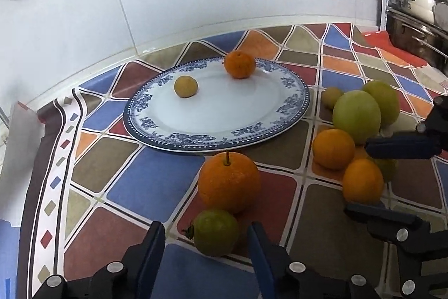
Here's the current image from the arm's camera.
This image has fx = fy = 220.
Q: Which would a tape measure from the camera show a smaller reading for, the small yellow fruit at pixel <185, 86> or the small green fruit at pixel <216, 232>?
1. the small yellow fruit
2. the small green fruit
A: 2. the small green fruit
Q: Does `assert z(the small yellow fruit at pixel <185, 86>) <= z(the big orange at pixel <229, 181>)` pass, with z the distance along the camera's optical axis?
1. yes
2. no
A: 2. no
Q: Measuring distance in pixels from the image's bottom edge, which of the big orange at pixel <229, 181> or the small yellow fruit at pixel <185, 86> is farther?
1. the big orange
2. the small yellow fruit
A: 2. the small yellow fruit
